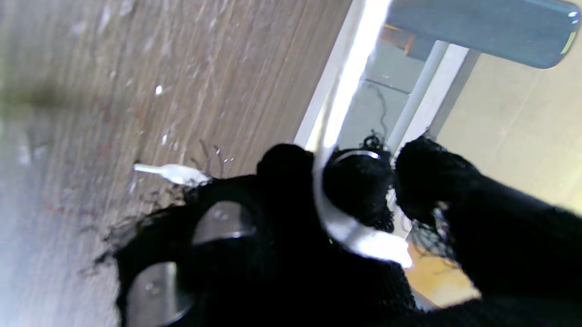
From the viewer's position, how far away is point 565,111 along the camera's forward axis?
0.347m

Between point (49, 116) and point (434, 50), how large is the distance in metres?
0.450

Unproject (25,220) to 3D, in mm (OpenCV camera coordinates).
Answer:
(-103, 21, 95)

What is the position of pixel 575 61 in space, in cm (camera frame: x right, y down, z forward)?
(40.6, -15.1, 34.1)

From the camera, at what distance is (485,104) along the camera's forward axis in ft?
1.208

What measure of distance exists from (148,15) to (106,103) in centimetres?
4.2

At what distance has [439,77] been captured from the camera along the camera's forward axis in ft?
1.240

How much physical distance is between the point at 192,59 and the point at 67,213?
0.329ft

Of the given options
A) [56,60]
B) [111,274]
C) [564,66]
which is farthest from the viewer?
[564,66]

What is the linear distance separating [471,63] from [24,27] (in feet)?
1.551

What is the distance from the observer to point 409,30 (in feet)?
1.242

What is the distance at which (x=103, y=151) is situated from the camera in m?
0.115

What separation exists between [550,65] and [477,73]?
90mm

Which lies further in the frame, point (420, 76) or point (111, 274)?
point (420, 76)

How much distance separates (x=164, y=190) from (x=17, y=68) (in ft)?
0.365

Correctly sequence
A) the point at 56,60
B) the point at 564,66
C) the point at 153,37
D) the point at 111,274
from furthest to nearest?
the point at 564,66 > the point at 111,274 > the point at 153,37 > the point at 56,60

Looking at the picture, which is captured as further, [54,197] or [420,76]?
[420,76]

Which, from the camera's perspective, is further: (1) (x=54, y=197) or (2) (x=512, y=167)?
(2) (x=512, y=167)

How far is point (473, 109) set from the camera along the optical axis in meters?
0.372

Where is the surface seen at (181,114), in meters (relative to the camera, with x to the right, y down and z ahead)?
(-0.068, -0.034, 0.157)

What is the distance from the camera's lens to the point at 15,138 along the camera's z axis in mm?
81

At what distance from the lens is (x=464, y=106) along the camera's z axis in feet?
1.229

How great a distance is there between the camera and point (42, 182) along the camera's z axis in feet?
0.314
